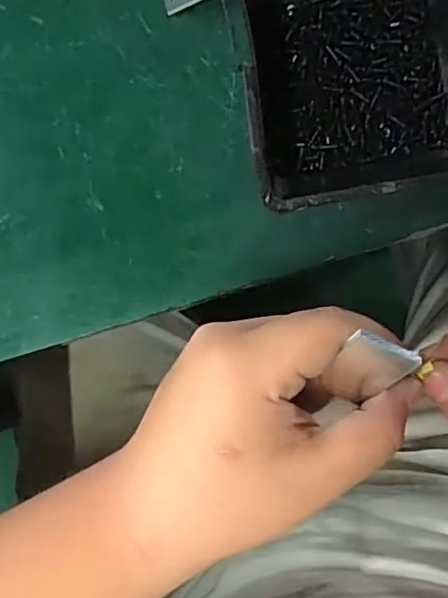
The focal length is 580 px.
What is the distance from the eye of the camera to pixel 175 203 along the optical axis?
0.311 m

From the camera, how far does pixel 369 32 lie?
0.299 m

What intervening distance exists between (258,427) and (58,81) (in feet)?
0.745

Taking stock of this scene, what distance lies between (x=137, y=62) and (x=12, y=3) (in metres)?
0.078

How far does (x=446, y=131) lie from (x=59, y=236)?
20.9cm

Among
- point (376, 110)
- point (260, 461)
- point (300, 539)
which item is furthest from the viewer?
point (300, 539)

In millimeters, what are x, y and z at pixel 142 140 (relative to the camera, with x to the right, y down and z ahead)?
(-43, -85, 315)

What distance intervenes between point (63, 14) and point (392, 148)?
192mm

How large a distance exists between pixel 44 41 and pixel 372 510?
321 mm

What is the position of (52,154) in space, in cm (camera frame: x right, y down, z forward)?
(-9.2, -7.7, 31.6)

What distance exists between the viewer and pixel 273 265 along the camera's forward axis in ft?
1.003

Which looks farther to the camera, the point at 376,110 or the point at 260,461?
the point at 376,110

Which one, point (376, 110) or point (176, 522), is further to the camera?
point (376, 110)

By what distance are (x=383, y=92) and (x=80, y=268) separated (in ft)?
0.598

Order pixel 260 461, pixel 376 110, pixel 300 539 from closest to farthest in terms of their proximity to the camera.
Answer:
pixel 260 461, pixel 376 110, pixel 300 539

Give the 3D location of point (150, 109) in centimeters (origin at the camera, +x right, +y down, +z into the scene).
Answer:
(-3.9, -10.1, 31.5)

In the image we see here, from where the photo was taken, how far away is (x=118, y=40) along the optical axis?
0.319 metres

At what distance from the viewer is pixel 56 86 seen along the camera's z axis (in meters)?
0.319

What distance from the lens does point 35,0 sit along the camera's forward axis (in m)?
0.325

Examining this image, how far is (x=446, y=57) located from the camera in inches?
11.57

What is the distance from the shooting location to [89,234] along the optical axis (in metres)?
0.312

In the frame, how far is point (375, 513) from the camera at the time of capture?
0.328m

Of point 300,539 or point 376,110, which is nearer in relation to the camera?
point 376,110
